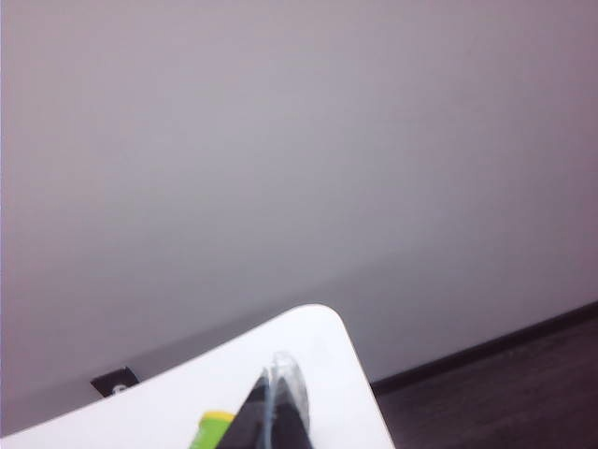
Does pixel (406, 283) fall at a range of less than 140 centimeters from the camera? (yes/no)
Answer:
yes
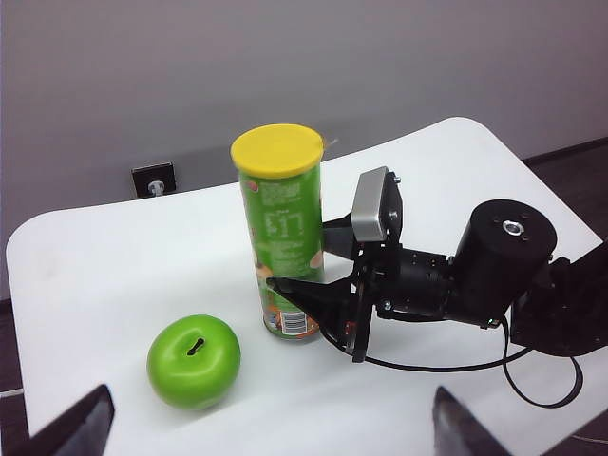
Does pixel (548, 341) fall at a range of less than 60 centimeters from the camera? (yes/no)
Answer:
yes
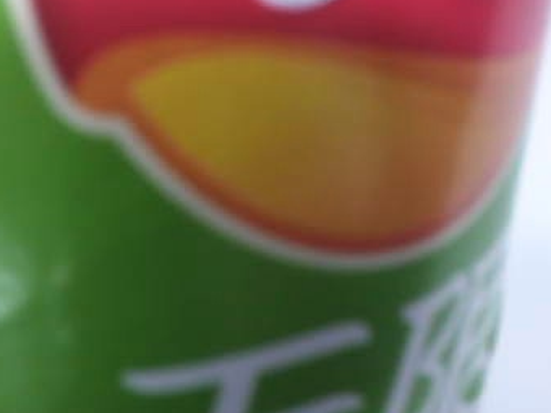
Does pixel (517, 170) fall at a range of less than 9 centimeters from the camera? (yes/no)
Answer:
no
